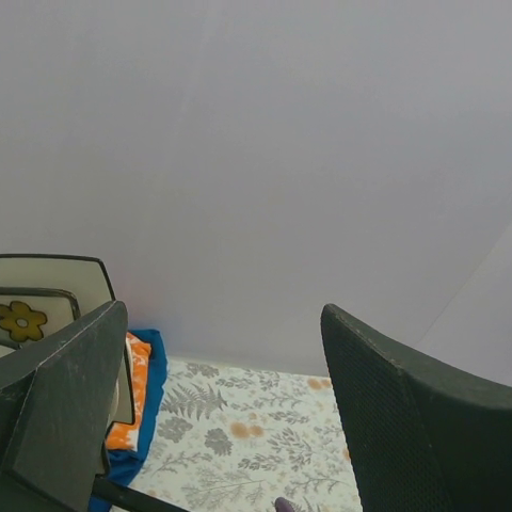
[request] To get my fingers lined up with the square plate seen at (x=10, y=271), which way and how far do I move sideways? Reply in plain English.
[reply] 20.5 cm left, approximately.
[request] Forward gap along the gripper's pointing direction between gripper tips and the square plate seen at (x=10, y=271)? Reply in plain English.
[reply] Something like 16.2 cm.
